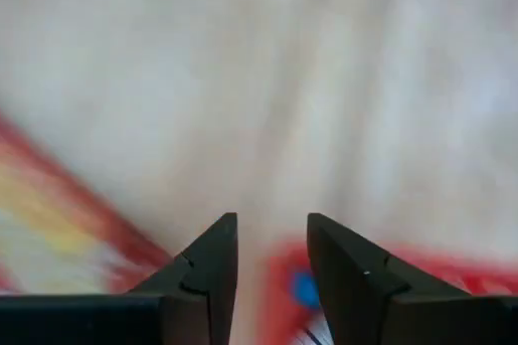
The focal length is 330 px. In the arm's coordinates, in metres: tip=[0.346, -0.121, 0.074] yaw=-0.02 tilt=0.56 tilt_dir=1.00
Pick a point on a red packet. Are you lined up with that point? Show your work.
Red packet: at (20, 234)
Spot straight below the gripper: (215, 218)
Gap right in the image ~ -0.091 m
Gap up in the image ~ -0.007 m
Image right, in the arm's axes = (cos(yaw), sin(yaw)) = (cos(-0.02), sin(-0.02)) = (1.000, -0.020)
Image up, in the arm's axes = (-sin(yaw), cos(yaw)) = (0.020, 1.000)
Move = gap right * image right + gap up * image up = -0.091 * (1.000, -0.020) + (-0.007) * (0.020, 1.000) = (-0.091, -0.005) m
New position = tip + move = (0.346, -0.121) + (-0.091, -0.005) = (0.255, -0.126) m
Distance to move = sqrt((-0.091)**2 + (-0.005)**2) = 0.091 m
Lined up (within 0.02 m)? 0.091 >= 0.02, so no
